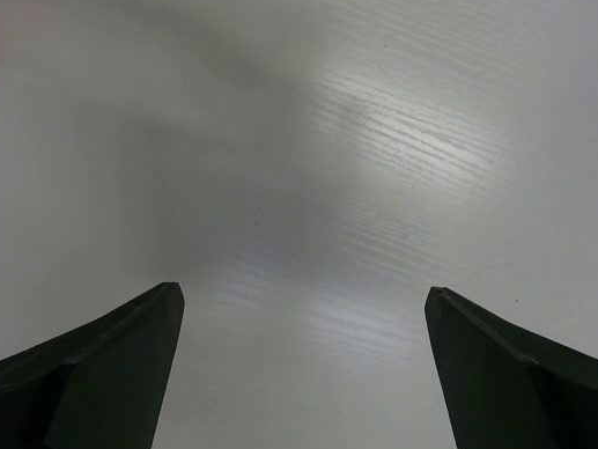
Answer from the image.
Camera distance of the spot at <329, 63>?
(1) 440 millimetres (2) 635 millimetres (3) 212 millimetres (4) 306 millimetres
3
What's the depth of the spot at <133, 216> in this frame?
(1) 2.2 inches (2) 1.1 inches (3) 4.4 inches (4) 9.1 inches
4
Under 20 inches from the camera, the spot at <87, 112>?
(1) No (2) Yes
2
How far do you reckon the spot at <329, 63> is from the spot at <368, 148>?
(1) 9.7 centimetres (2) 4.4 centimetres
2
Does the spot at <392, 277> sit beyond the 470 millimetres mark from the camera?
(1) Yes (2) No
2
